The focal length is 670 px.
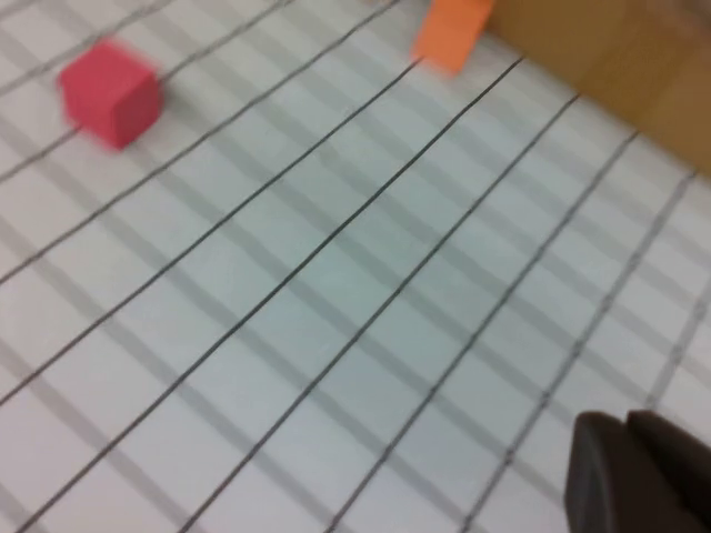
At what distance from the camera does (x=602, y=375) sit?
0.37 m

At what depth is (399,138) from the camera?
0.42m

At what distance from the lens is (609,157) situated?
1.496 ft

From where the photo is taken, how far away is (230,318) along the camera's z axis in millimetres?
339

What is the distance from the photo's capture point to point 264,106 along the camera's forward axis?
41.0 cm

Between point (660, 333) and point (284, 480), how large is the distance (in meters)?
0.23

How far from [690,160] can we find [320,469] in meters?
0.33

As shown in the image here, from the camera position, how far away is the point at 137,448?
0.30 m

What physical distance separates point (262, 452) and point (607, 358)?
199 mm

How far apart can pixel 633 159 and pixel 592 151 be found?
0.03 meters

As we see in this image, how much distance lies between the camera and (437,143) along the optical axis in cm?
42.7

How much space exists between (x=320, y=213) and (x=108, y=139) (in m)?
0.12

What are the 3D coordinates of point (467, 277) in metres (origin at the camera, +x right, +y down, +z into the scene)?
(0.065, -0.002, 0.384)

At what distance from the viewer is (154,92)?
0.37 metres

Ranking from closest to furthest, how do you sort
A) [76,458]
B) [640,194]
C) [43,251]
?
[76,458] < [43,251] < [640,194]

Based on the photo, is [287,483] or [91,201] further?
[91,201]

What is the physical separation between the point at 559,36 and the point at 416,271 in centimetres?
20.1

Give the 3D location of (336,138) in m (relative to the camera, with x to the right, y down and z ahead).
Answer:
(-0.011, -0.087, 0.411)

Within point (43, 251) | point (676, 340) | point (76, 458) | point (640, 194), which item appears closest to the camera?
point (76, 458)

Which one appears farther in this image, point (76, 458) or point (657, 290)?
point (657, 290)

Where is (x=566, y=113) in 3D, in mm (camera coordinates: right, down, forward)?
(146, -115, 466)

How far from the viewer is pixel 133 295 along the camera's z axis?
1.093 ft

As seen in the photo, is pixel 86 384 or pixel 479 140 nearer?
pixel 86 384
